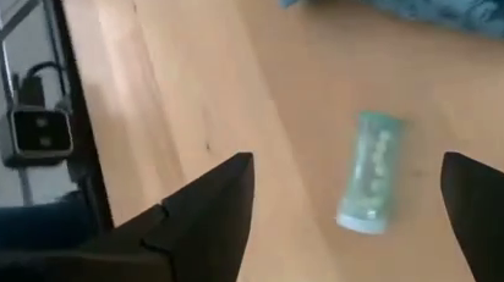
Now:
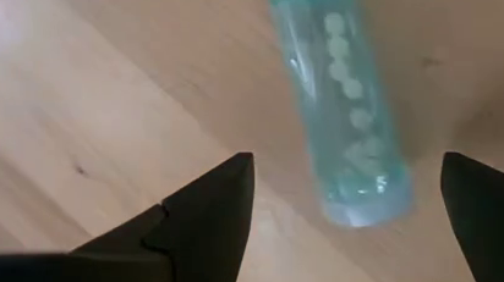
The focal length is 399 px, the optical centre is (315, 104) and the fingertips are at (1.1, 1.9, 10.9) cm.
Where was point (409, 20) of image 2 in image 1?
[418, 151]
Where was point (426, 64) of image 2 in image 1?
[417, 174]
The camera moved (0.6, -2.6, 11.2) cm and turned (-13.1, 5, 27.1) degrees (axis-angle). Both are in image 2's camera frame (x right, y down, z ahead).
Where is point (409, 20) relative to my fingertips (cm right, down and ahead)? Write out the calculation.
Same point in image 1: (418, 151)
Lens distortion: small
Corrected for the turn = (418, 151) rotated by (13.1, -5, -27.1) degrees = (372, 19)
Shift in x = 372 − 409 = -37 px
Pixels from centre = 372 − 315 = 57 px
Depth = (focal length × move right − pixels from centre × move ahead) ÷ shift = (399 × 0.6 − 57 × 11.2) ÷ (-37) = (239.4 − 638.4) ÷ (-37) = -399 ÷ (-37) = 10.8 cm
Right of the camera = (x − centre x) × depth ÷ focal length = (409 − 315) × 10.8 ÷ 399 = 2.5 cm
Down from the camera = (y − centre y) × depth ÷ focal length = (20 − 104) × 10.8 ÷ 399 = -2.3 cm
From the fingertips = (right, down, depth) − fingertips = (2.5, -2.3, 10.8) − (1.1, 1.9, 10.9) = (1.4, -4.2, -0.1) cm
Is that point where the fingertips would close? no
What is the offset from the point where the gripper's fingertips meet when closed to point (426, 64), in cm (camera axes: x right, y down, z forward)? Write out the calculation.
Same point in image 1: (417, 174)
Lens distortion: small
Corrected for the turn = (417, 174) rotated by (13.1, -5, -27.1) degrees = (381, 40)
Shift in x = 381 − 426 = -45 px
Pixels from centre = 381 − 315 = 66 px
Depth = (focal length × move right − pixels from centre × move ahead) ÷ shift = (399 × 0.6 − 66 × 11.2) ÷ (-45) = (239.4 − 739.2) ÷ (-45) = -499.8 ÷ (-45) = 11.1 cm
Right of the camera = (x − centre x) × depth ÷ focal length = (426 − 315) × 11.1 ÷ 399 = 3.1 cm
Down from the camera = (y − centre y) × depth ÷ focal length = (64 − 104) × 11.1 ÷ 399 = -1.1 cm
From the fingertips = (right, down, depth) − fingertips = (3.1, -1.1, 11.1) − (1.1, 1.9, 10.9) = (2.0, -3.0, 0.2) cm
Is that point where the fingertips would close? no
